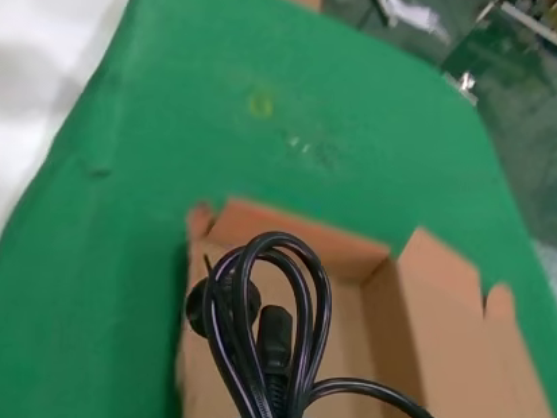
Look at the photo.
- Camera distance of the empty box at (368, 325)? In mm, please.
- 509 mm.
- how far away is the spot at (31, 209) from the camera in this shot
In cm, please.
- 40 cm.
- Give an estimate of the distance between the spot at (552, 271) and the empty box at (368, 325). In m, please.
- 2.19 m.
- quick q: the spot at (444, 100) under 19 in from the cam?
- Nope.
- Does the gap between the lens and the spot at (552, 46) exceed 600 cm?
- Nope.
